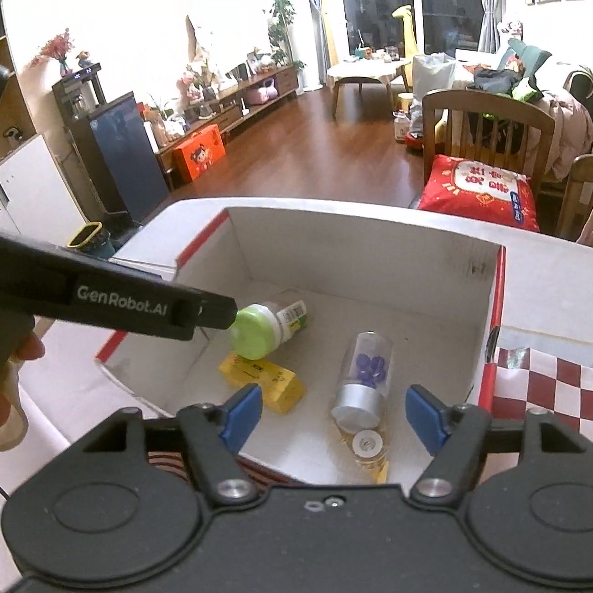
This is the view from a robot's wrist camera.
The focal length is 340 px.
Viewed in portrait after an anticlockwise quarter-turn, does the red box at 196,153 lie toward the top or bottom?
bottom
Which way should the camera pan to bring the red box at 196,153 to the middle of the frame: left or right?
left
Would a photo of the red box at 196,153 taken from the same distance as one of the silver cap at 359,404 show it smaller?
no
